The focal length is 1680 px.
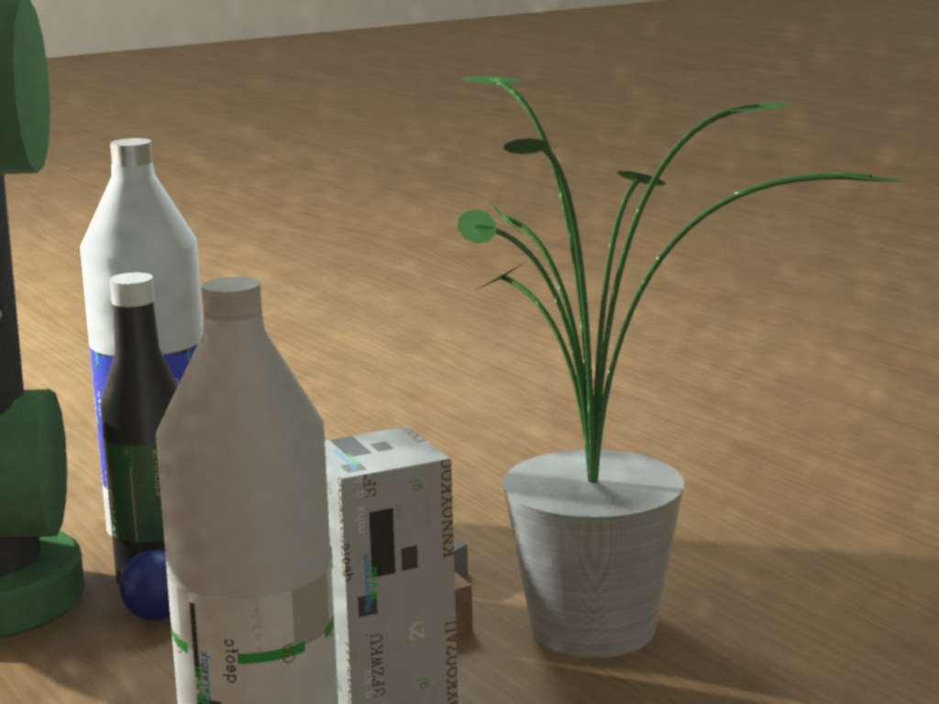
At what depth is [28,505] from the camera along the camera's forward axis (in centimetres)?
115.5

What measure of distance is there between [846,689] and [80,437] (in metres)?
0.78

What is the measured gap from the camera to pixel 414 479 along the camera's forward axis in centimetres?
95.5

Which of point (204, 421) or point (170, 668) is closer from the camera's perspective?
point (204, 421)

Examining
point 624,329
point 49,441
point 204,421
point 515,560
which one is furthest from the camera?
point 515,560

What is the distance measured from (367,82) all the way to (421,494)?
2.83 metres

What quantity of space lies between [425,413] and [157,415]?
17.28 inches

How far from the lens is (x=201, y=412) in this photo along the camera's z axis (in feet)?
2.79

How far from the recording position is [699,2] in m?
5.20

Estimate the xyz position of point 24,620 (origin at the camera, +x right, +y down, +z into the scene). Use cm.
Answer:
(-31.0, 18.7, 117.2)

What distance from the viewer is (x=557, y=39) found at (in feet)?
14.34

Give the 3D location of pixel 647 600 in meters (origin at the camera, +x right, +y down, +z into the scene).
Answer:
(0.119, 0.166, 1.120)

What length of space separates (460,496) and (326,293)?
0.67 meters

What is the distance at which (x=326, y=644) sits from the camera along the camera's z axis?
2.973ft

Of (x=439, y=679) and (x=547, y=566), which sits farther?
(x=547, y=566)

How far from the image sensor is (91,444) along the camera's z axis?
5.058ft

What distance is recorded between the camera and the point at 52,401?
1.21m
